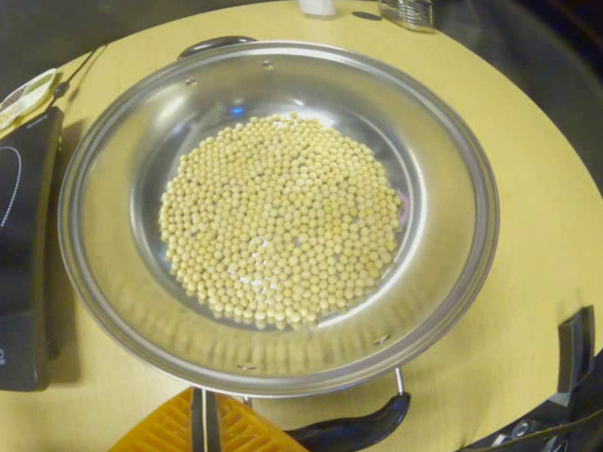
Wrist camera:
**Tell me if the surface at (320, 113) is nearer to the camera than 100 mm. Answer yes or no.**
No.

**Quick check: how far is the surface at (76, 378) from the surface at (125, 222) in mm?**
They're about 159 mm apart.

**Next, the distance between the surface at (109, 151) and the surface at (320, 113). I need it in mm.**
~182 mm

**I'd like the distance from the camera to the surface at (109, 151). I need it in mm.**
The surface at (109, 151) sits about 194 mm away.

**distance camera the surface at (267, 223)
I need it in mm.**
Close to 223 mm.

